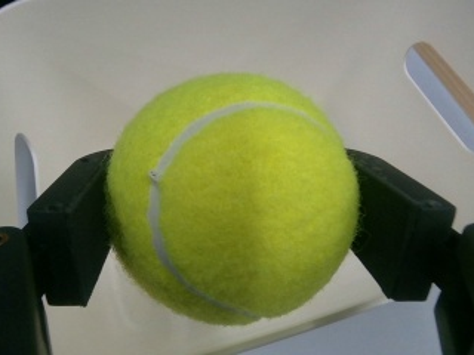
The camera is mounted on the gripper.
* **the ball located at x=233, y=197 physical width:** 6.3 centimeters
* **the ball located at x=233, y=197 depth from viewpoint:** 7.0 centimeters
